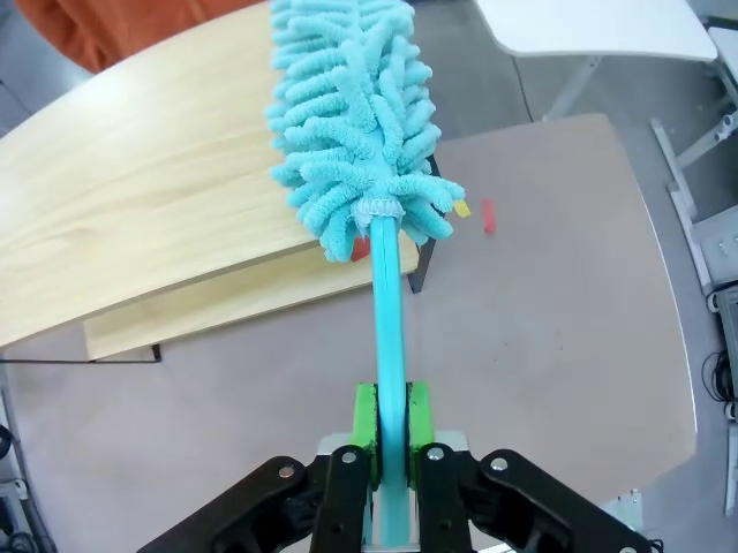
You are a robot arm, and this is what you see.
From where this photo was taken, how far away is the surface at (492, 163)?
22.0 in
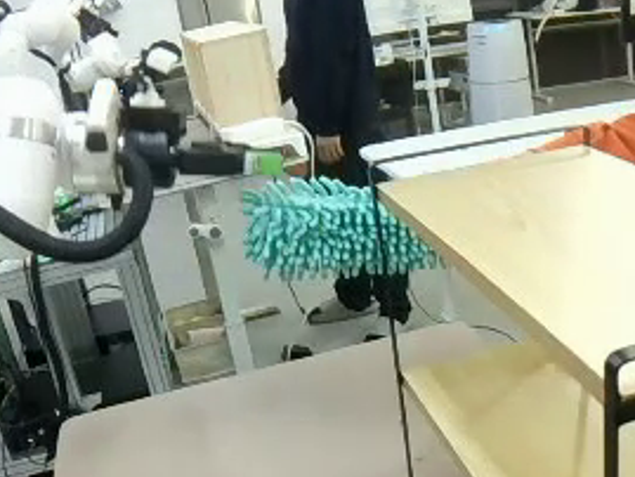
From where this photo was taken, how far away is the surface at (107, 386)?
106.3 in
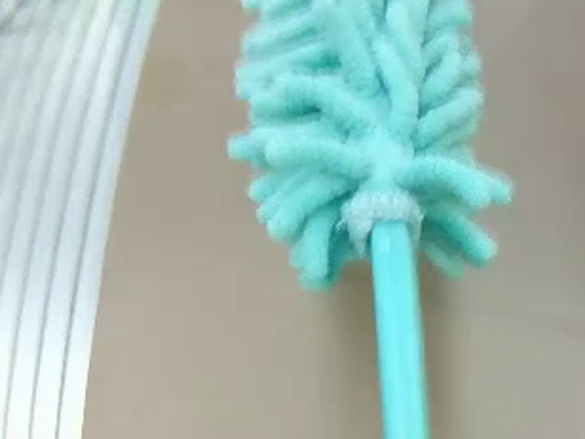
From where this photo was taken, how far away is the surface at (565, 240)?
15.7 in
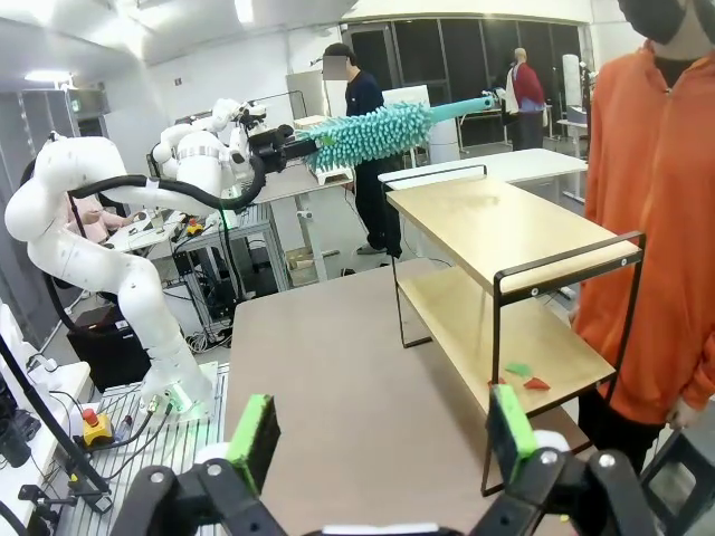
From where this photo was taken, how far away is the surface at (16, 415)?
32.4 in
